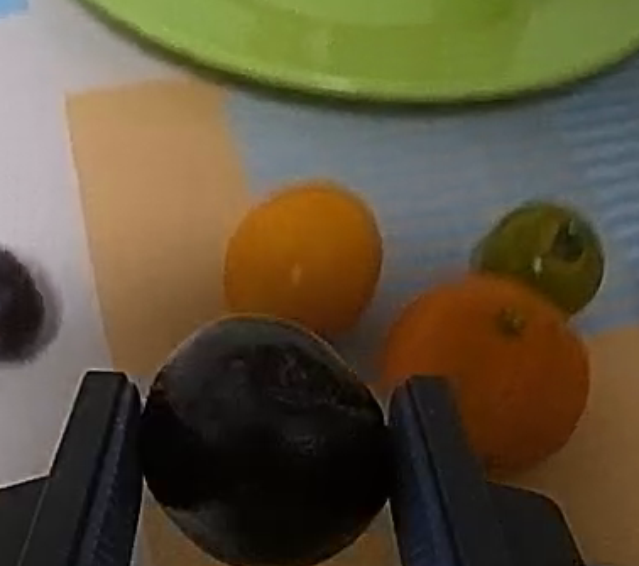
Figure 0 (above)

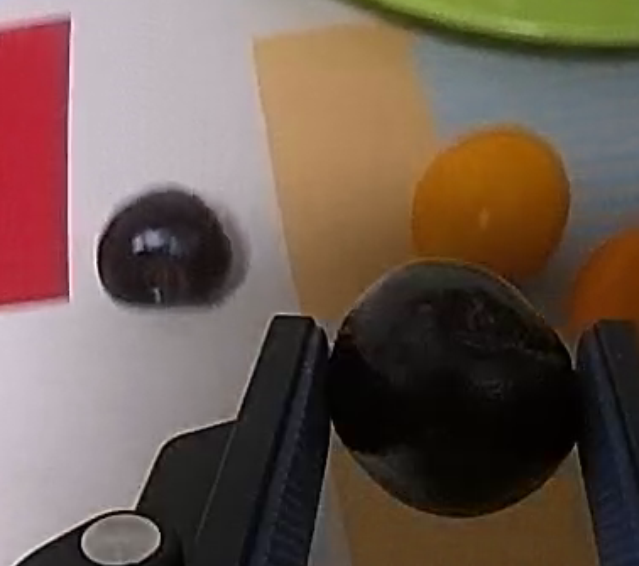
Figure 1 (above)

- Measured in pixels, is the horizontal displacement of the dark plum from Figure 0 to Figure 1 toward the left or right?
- right
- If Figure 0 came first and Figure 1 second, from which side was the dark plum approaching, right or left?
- left
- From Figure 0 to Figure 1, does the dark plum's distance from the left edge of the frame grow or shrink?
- grow
